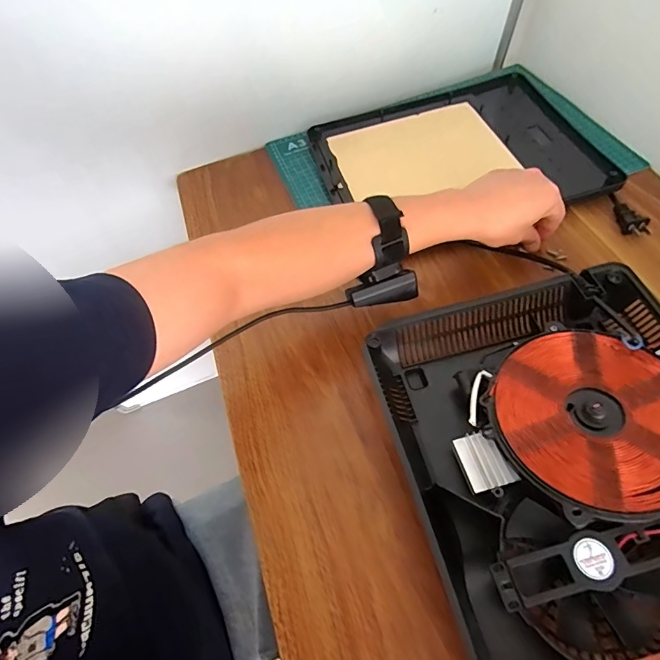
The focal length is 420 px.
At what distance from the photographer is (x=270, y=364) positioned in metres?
0.45

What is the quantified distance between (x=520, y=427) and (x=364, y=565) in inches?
6.65

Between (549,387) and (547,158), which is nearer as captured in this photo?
(549,387)

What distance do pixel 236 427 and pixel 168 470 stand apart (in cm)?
92.2

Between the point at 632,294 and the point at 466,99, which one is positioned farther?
the point at 466,99

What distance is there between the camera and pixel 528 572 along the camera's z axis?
30.0cm

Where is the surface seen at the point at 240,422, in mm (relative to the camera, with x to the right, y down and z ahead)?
(-89, 93, 425)

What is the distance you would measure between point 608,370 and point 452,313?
13.8 centimetres

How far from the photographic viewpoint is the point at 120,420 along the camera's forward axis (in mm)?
1241

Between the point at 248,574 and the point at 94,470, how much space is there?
0.94 m

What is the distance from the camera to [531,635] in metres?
0.30

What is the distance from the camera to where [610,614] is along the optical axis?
1.012 ft

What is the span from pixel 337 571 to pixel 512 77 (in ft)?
2.39

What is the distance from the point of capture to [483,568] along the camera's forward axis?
326 mm

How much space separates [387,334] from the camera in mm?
410

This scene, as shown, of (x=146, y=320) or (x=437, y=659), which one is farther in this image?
(x=437, y=659)

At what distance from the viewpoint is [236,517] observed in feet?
1.63

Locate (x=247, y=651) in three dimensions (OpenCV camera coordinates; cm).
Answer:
(-7.8, 30.4, 40.1)

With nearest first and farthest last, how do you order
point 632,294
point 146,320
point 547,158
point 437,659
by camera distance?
1. point 146,320
2. point 437,659
3. point 632,294
4. point 547,158

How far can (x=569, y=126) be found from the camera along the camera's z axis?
62.0 cm

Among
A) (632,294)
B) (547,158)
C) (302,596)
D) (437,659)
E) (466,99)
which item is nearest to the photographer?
(437,659)

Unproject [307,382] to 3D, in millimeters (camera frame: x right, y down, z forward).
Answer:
(-23, 54, 437)

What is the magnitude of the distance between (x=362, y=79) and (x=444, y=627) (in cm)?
67.9
